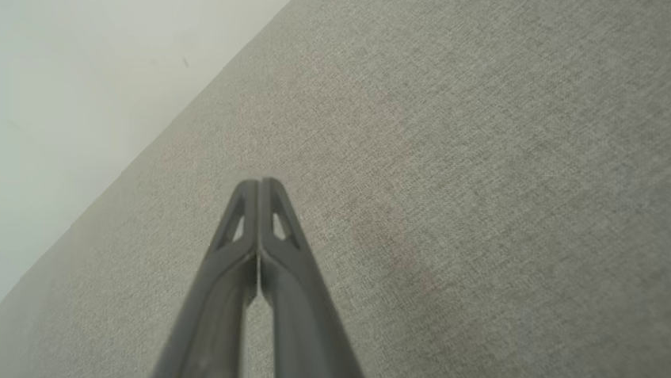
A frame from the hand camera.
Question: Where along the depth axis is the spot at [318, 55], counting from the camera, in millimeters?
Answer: 283 mm

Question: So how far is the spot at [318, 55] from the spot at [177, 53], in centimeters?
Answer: 38 cm

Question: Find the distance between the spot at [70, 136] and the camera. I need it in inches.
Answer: 23 in

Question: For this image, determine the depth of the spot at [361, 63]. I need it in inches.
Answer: 10 in

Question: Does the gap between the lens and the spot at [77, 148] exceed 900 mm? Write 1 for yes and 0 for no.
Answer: 0

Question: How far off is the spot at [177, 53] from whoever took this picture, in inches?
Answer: 22 in

